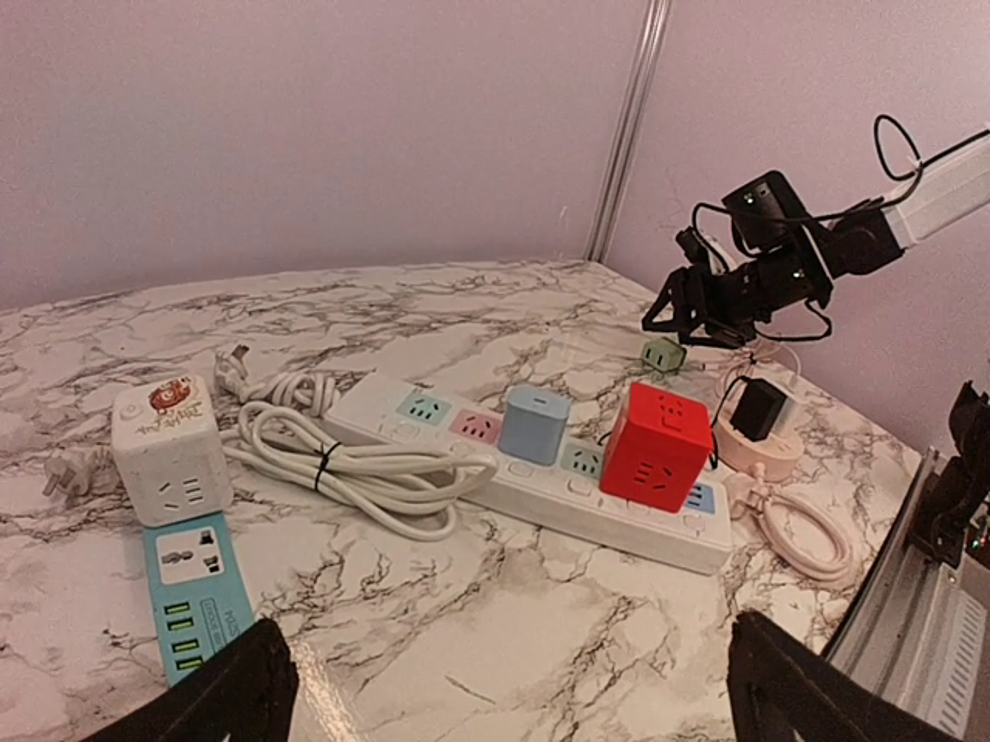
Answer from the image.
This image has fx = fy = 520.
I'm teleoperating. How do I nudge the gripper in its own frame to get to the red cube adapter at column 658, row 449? 95 millimeters right, then 84 millimeters down, then 209 millimeters forward
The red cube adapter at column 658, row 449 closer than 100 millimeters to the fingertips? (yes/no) no
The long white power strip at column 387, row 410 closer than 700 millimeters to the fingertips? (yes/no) yes
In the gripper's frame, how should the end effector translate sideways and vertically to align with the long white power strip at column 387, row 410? 87 millimeters left, then 88 millimeters down
